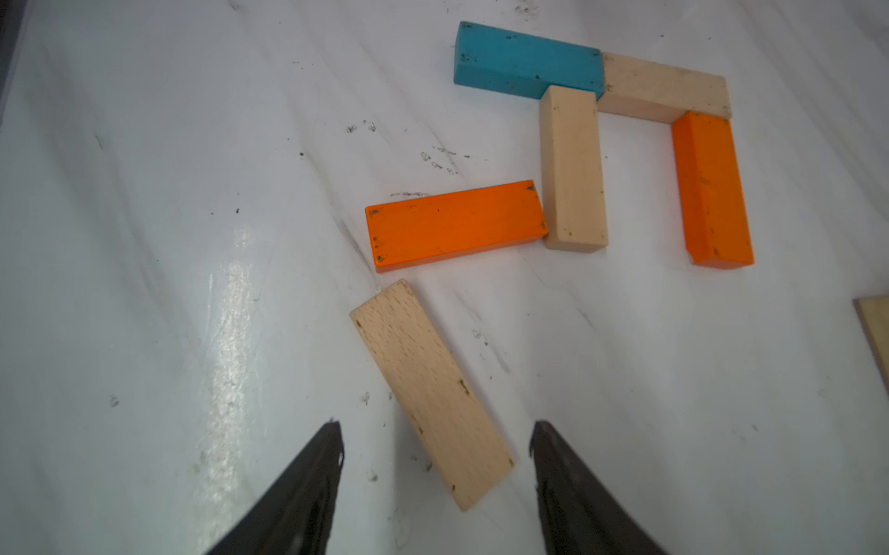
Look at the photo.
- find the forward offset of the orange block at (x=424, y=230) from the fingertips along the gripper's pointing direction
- 78 millimetres.
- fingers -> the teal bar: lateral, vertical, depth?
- 41 millimetres right / 106 millimetres up / 146 millimetres forward.
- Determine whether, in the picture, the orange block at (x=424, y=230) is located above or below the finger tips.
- Above.
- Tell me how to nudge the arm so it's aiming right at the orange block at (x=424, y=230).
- 6 millimetres left / 36 millimetres up.
